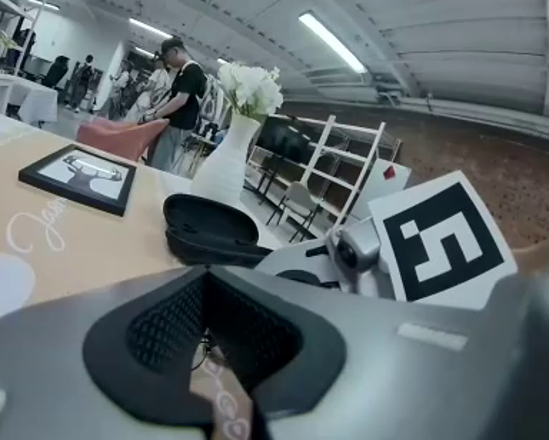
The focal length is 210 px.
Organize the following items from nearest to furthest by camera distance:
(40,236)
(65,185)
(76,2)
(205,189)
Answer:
(40,236) → (65,185) → (205,189) → (76,2)

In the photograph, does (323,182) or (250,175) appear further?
(250,175)

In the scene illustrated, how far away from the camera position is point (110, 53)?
3142 mm

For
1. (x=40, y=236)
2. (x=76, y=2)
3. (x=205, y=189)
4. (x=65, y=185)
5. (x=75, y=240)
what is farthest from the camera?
(x=76, y=2)

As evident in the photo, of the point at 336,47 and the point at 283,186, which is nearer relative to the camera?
the point at 336,47

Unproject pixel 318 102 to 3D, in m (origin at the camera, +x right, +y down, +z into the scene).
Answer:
(1.152, -2.662, 4.679)

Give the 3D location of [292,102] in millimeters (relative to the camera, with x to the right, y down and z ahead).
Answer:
(614, -3048, 5267)

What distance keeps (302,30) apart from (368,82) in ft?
4.567

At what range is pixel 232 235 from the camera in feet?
1.162

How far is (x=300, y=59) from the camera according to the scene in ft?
12.030

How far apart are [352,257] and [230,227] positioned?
24.7cm

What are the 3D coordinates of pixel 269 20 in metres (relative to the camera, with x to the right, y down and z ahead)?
(0.147, -3.124, 2.585)

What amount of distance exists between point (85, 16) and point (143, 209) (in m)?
6.494

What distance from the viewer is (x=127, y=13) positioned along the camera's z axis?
266.2cm

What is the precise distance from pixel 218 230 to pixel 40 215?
0.250m

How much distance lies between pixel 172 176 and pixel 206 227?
260mm

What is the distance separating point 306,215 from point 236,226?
2944 millimetres

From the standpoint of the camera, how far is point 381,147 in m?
3.610

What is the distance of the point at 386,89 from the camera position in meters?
3.168

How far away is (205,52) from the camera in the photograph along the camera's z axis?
3884 mm

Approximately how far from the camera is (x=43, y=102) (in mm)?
1188

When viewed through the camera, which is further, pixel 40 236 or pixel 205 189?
pixel 205 189

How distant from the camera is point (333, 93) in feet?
13.537
